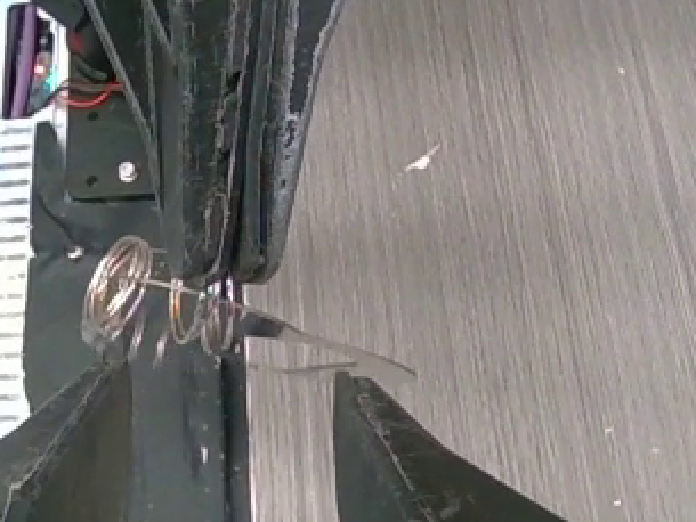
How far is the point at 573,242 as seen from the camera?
0.477m

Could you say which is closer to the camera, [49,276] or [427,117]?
[49,276]

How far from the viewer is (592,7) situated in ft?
1.744

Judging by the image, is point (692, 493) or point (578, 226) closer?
point (692, 493)

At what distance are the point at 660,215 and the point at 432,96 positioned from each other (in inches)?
5.31

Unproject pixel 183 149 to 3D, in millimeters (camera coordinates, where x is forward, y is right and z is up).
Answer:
(143, -27, 18)

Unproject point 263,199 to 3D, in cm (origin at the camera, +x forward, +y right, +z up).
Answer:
(14.9, -1.4, 1.0)

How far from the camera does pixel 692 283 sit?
1.548ft

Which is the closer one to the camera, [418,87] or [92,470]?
[92,470]

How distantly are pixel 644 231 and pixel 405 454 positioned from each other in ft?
1.331

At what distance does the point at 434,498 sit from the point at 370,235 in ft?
1.261

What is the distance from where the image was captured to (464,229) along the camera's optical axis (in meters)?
0.477

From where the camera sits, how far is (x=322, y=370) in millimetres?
443

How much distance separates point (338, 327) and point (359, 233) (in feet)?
0.173

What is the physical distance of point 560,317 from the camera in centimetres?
46.2

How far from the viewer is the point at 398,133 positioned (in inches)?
19.56

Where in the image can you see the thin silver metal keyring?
(122, 299)

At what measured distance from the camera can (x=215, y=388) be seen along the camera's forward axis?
440 millimetres
